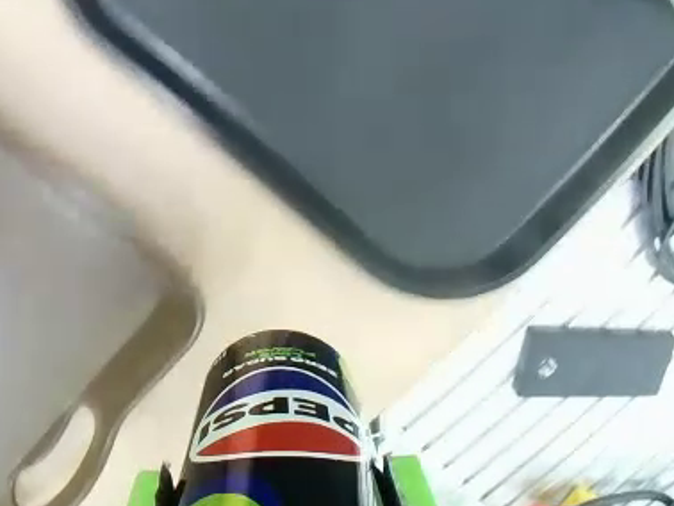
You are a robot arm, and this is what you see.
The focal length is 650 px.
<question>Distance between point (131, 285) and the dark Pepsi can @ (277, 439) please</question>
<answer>roughly 181 millimeters</answer>
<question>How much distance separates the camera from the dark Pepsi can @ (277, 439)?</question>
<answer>roughly 132 millimeters</answer>
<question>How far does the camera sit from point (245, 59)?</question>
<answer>roughly 263 millimeters</answer>
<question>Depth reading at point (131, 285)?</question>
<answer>roughly 291 millimeters</answer>
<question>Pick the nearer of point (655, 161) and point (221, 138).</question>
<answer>point (221, 138)</answer>
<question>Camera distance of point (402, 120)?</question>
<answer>roughly 282 millimeters</answer>
